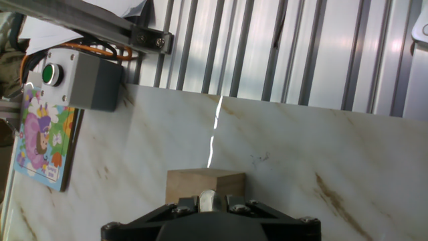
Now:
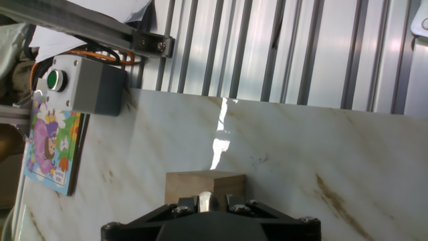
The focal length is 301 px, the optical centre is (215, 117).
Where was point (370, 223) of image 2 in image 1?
[368, 221]
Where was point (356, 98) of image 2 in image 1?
[357, 99]
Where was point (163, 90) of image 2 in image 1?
[161, 86]
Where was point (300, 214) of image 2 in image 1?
[300, 214]
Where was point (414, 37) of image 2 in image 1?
[414, 41]
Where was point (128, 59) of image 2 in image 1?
[125, 54]
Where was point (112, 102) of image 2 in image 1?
[108, 98]
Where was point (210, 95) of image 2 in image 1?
[210, 93]
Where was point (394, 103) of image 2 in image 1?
[393, 105]
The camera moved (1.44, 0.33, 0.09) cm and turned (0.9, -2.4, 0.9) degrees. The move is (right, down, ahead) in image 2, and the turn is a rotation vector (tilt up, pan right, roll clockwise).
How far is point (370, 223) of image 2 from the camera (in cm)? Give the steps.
Same point in image 1: (368, 221)
Lens distortion: small
Without the rotation = (368, 221) rotated by (-0.9, 2.4, -0.9) degrees = (387, 226)
Parallax in x = 387 - 370 = 17 px
Pixels from centre = 387 - 215 = 172 px
Depth = (focal length * move right - pixels from centre * move ahead) / parallax = (301 * 1.44 - 172 * 0.09) / 17 = (433.44 - 15.48) / 17 = 417.96 / 17 = 24.6 cm
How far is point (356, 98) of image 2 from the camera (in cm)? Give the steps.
Same point in image 1: (357, 99)
Lens distortion: small
Without the rotation = (357, 99) rotated by (-0.9, 2.4, -0.9) degrees = (372, 101)
Parallax in x = 372 - 356 = 16 px
Pixels from centre = 372 - 215 = 157 px
Depth = (focal length * move right - pixels from centre * move ahead) / parallax = (301 * 1.44 - 157 * 0.09) / 16 = (433.44 - 14.13) / 16 = 419.31 / 16 = 26.2 cm
